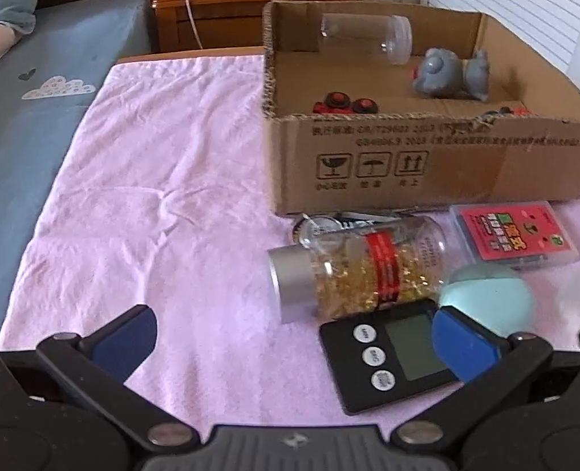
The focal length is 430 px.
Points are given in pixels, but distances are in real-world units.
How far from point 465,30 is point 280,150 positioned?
1.090 ft

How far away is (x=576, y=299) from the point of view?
233 mm

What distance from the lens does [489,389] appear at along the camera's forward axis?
72 mm

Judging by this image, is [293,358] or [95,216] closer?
[293,358]

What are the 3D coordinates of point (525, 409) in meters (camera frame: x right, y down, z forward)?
(0.041, 0.031, 0.062)

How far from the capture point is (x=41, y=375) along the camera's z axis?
3.22 inches

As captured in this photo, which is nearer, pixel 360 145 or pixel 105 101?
pixel 360 145

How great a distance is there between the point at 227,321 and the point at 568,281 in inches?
8.77

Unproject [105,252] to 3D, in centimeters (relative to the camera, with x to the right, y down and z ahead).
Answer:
(-12.0, 1.2, 25.8)

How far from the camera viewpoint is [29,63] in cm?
64.1

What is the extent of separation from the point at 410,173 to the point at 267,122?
0.316 feet

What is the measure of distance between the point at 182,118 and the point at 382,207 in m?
0.196

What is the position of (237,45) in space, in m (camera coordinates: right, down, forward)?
(-0.123, -0.438, 0.910)

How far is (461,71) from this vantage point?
342mm

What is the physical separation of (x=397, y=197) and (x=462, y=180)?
46 millimetres

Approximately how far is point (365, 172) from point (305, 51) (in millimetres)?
240

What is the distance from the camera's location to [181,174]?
30.9cm

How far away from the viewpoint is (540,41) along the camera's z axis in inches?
28.30

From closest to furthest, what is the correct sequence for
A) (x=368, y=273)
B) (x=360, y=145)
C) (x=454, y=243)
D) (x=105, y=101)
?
1. (x=368, y=273)
2. (x=360, y=145)
3. (x=454, y=243)
4. (x=105, y=101)

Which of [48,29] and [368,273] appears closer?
[368,273]

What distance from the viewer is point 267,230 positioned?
27.3cm

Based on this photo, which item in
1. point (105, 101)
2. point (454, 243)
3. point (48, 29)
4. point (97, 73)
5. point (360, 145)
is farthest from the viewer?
point (48, 29)

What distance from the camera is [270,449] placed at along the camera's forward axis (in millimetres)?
58
